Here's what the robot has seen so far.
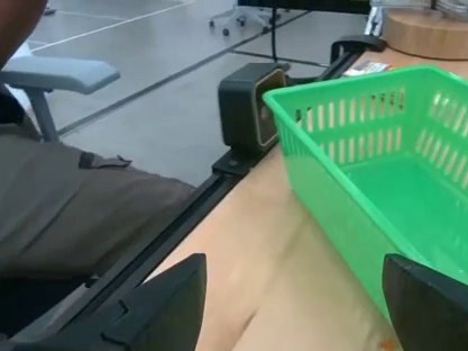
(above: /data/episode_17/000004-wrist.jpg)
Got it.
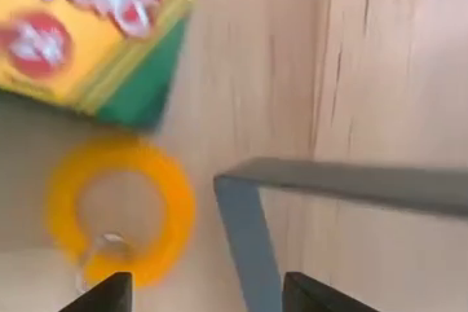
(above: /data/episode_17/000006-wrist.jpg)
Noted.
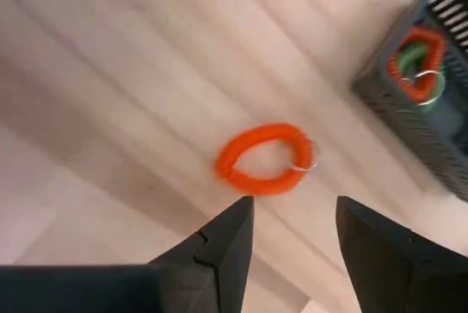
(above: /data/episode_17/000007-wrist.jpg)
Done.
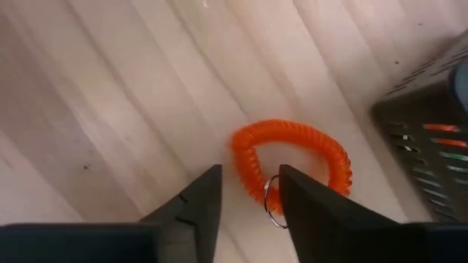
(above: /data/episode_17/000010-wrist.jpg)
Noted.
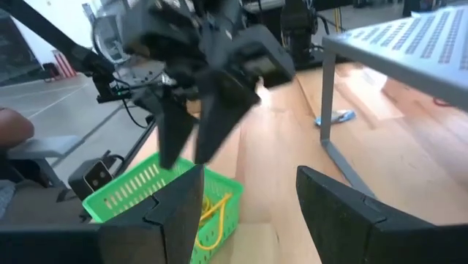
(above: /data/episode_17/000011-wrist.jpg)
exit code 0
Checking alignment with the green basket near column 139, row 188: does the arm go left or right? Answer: left
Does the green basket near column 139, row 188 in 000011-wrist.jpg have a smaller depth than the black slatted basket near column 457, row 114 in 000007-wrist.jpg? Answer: No.
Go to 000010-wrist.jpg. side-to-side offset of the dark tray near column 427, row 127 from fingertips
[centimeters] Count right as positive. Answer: 6.8
